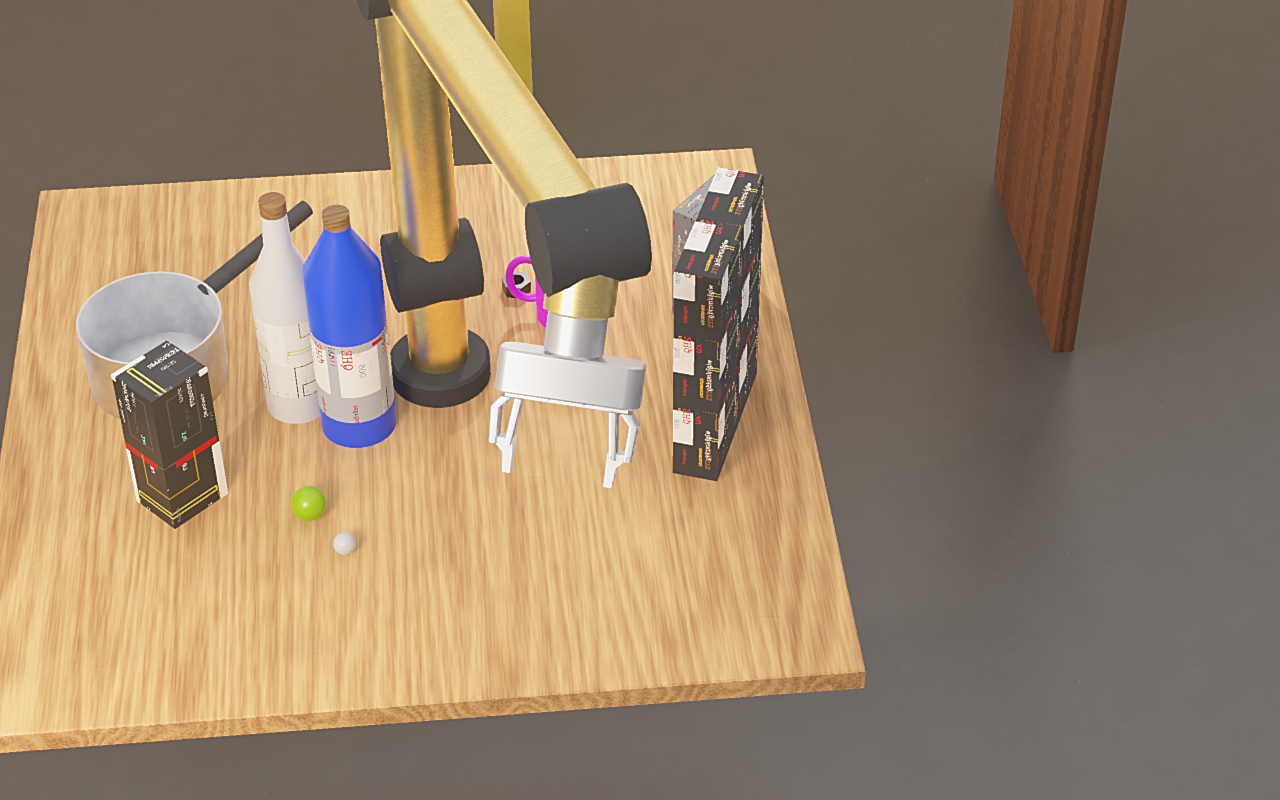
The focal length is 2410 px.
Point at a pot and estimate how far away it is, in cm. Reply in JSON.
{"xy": [160, 317], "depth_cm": 293.8}
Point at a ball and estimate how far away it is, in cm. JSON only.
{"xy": [344, 543], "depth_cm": 265.8}
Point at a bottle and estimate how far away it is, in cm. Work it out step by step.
Pixel: (349, 335)
Edges: (310, 330), (386, 321)
Size in the image = sqrt((386 - 310)^2 + (330 - 321)^2) = 77 px
Actual size ≈ 8.6 cm
Depth = focal length * actual size / size in the image = 2410 * 8.6 / 77 = 269.2 cm
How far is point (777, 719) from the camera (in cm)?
344.2
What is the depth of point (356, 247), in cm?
264.6
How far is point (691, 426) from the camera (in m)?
2.712
